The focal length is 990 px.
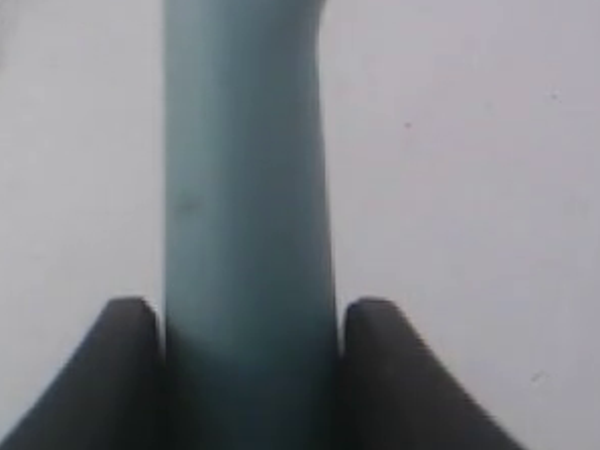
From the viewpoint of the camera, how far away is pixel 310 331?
4.30 inches

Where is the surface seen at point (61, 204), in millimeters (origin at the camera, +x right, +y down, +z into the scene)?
(-61, -5, 251)

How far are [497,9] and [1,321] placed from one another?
5.79 inches

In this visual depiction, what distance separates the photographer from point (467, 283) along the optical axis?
241mm

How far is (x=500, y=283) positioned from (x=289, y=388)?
0.464 feet

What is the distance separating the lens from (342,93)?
0.780 ft

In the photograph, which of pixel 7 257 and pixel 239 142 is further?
pixel 7 257

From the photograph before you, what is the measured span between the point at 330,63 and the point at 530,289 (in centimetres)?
7.1

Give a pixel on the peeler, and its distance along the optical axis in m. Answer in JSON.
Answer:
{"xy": [245, 164], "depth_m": 0.109}

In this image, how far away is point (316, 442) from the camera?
107 mm

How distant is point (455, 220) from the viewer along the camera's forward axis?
23.9 centimetres

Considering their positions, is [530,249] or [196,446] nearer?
[196,446]

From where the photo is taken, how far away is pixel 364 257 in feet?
0.797

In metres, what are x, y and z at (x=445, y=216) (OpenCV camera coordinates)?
(0.034, -0.002, 0.239)

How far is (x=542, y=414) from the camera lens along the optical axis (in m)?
0.243

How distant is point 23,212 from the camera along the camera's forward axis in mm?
253

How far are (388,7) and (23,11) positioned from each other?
0.300 ft

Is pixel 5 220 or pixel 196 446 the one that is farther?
pixel 5 220
